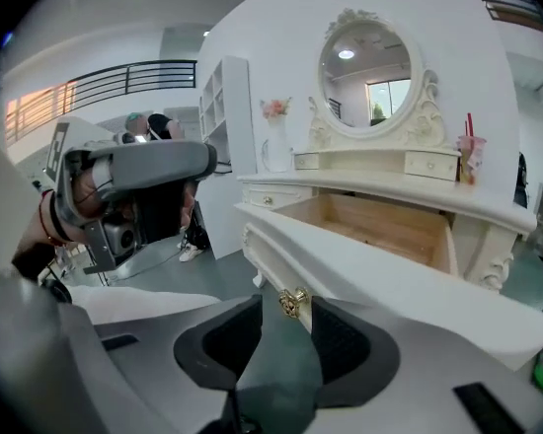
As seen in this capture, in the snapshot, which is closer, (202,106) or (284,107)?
(284,107)

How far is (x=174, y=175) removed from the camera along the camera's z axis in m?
0.097

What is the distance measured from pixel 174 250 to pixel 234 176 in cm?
119.3

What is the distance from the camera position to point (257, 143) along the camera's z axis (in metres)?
1.306

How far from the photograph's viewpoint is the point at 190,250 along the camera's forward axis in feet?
4.722

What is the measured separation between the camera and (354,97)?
0.549 metres

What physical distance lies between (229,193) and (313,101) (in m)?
0.974

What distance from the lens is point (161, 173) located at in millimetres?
91

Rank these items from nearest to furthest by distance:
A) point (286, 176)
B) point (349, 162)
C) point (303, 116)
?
point (286, 176) < point (349, 162) < point (303, 116)

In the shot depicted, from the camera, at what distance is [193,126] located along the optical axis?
3.086m

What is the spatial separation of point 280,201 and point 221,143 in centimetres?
166.3

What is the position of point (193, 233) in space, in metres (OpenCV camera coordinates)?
(-0.759, 0.153, 1.377)

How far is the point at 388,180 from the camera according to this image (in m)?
0.237

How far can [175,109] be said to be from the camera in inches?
104.33

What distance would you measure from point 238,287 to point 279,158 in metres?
0.905

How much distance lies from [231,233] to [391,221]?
131.5 cm

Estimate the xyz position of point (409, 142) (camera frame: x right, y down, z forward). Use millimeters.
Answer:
(517, -296, 402)

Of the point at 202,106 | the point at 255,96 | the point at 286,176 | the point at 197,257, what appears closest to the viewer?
the point at 286,176

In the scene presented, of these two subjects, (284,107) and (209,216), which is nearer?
(284,107)

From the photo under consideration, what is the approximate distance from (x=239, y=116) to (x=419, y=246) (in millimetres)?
1487

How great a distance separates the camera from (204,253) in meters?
1.486

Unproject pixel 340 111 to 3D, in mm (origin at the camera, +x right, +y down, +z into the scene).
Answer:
(341, -548, 632)

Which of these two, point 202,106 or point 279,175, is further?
point 202,106
